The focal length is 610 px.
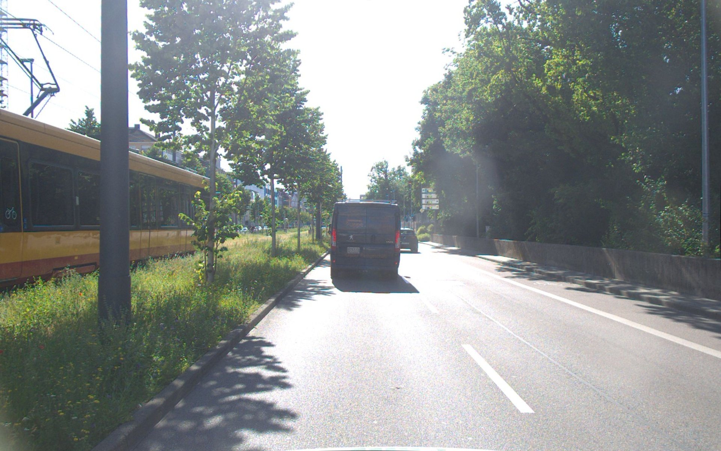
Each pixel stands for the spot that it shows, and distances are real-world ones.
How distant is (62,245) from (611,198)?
55.8ft

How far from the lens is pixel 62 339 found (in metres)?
6.23

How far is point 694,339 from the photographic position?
8.58 m

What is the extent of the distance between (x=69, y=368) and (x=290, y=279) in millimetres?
11181

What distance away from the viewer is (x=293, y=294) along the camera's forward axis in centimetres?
1327

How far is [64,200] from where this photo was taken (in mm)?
12600

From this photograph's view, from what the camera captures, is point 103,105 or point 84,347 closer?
point 84,347

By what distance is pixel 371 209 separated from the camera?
55.3 ft

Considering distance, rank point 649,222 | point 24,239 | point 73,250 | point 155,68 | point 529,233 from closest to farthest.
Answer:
point 24,239
point 155,68
point 73,250
point 649,222
point 529,233

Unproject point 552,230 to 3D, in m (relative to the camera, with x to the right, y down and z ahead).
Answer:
(8.08, 0.36, 26.27)

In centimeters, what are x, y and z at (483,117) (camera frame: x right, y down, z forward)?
(613, -521, 3167)

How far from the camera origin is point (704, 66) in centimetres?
1410

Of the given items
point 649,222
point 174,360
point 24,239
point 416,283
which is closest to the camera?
point 174,360

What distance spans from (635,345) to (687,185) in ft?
38.0

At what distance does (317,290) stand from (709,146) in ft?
34.9

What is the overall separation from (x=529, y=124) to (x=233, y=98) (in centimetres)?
2484

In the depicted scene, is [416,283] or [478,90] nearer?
[416,283]

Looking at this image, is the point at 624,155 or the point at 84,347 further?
the point at 624,155

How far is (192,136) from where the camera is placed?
41.7ft

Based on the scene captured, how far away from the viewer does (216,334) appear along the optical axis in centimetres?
723

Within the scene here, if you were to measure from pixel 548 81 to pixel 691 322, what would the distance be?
45.5ft

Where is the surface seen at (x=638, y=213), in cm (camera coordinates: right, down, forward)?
(836, -25, 1863)

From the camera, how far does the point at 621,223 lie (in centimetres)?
2019
